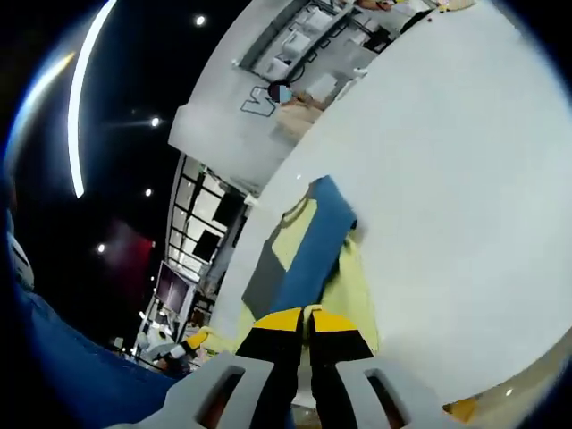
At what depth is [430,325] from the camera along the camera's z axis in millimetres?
71

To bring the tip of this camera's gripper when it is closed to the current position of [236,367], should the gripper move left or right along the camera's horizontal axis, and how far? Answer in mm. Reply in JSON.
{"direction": "left", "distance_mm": 33}

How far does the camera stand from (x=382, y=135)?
0.586 ft

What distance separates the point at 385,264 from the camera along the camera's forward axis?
0.118 meters

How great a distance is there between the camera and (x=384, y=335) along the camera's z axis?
0.093m

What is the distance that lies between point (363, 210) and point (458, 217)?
0.291ft

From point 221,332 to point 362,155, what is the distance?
1.576ft

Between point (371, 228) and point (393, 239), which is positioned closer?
point (393, 239)

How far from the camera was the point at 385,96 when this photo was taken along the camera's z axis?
0.200m

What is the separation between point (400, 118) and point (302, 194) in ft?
0.622

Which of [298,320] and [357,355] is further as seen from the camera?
[298,320]

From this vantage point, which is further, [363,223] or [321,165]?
[321,165]

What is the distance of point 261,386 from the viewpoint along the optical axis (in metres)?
0.044

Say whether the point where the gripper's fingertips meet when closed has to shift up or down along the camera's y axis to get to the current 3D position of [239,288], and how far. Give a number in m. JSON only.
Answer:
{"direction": "down", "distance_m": 0.083}

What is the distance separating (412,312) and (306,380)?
108 millimetres

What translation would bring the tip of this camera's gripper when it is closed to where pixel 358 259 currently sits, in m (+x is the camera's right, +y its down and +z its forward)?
(0.036, -0.029, 0.013)

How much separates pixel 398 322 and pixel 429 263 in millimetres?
39

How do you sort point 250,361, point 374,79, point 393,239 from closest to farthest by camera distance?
point 250,361, point 393,239, point 374,79

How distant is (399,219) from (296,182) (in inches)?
10.26

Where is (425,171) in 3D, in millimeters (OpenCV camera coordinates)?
(96, -40, 114)

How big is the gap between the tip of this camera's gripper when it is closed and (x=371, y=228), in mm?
73

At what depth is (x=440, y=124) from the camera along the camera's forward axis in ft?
0.359

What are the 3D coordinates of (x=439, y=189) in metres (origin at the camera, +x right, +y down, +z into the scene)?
(0.094, -0.023, 0.100)

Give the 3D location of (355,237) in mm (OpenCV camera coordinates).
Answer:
(50, 11, 158)

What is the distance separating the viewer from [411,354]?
71 millimetres

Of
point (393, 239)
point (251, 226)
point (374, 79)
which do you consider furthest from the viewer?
point (251, 226)

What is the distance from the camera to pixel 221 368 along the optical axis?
4.9 cm
